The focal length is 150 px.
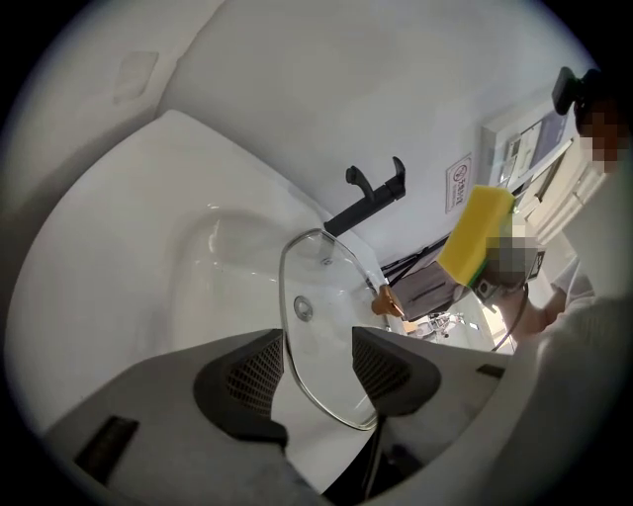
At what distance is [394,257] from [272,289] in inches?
24.95

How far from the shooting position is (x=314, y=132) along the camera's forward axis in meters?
0.228

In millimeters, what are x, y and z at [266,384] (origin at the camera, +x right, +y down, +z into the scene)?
(-29, 76, 68)

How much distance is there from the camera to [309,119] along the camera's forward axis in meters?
0.206

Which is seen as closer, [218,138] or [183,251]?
[183,251]

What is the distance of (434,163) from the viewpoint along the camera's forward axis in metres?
0.320

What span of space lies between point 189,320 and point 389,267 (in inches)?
32.39

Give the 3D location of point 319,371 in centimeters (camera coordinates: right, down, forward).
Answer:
(0.7, 26.8, 29.1)

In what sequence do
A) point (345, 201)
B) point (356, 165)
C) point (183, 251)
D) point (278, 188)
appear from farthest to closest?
1. point (345, 201)
2. point (356, 165)
3. point (278, 188)
4. point (183, 251)

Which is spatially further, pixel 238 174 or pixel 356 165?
pixel 356 165

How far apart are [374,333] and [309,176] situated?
30.8cm

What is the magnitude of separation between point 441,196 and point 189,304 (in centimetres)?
72.6

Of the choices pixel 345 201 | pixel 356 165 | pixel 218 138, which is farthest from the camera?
pixel 345 201

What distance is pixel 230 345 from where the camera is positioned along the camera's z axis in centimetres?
6.3

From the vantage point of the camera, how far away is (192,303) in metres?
0.153

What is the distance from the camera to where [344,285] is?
1.341 feet

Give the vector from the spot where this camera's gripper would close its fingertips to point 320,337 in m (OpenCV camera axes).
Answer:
(0.002, 0.150, 0.228)

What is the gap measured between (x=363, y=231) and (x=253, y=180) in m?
0.389

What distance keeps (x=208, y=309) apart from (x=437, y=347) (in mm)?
250

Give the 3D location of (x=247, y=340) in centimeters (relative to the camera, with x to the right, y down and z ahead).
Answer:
(-3.8, 4.8, 7.2)

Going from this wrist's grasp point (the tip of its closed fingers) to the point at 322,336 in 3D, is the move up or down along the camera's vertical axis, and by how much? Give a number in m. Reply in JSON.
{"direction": "down", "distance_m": 0.150}

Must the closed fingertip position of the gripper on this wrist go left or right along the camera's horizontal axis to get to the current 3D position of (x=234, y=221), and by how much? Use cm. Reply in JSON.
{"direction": "left", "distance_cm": 11.2}

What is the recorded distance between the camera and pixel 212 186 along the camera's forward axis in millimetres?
141

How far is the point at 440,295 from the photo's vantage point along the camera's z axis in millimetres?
721

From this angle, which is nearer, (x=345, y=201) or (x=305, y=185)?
(x=305, y=185)

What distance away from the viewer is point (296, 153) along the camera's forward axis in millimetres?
252

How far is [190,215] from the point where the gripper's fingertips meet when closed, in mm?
152
